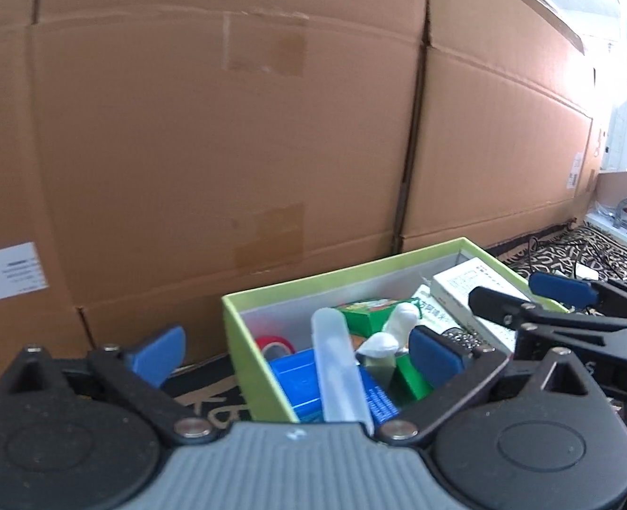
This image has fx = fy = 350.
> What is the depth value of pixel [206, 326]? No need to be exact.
34 centimetres
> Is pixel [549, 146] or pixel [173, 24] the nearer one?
pixel [173, 24]
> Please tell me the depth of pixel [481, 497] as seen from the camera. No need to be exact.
4 centimetres
